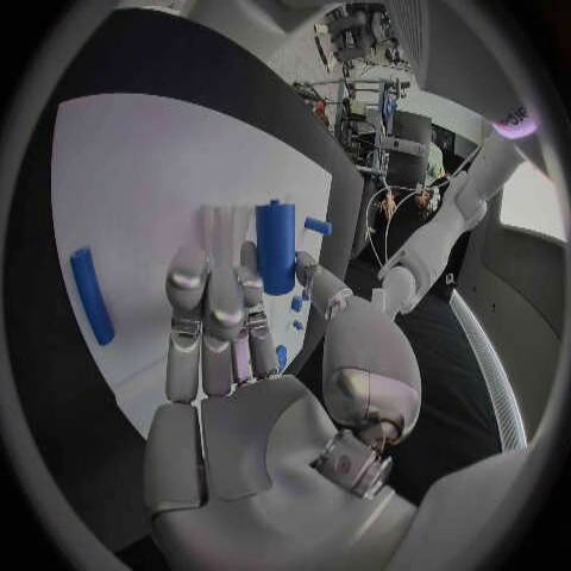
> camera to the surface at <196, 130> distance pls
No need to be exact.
~9 cm
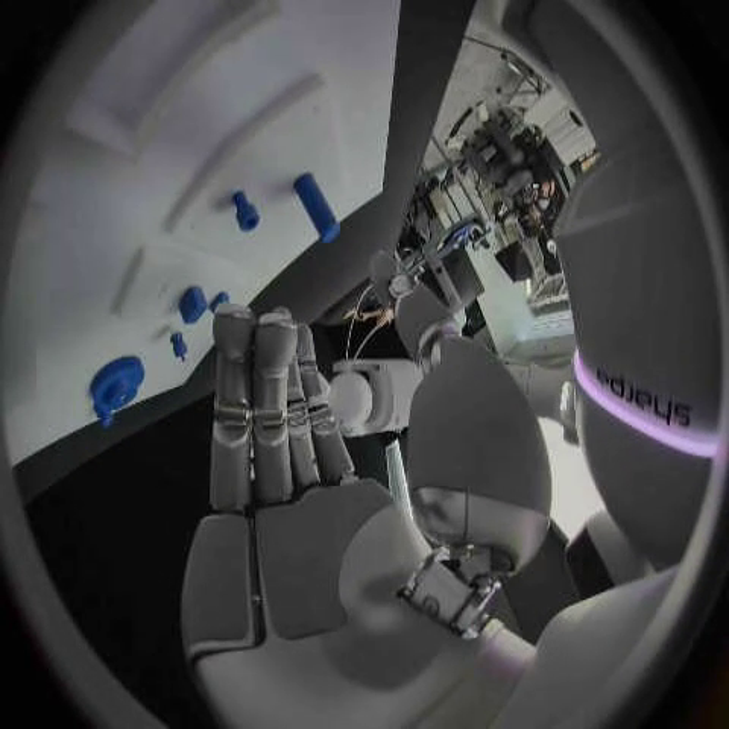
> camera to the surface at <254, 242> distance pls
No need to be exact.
~15 cm
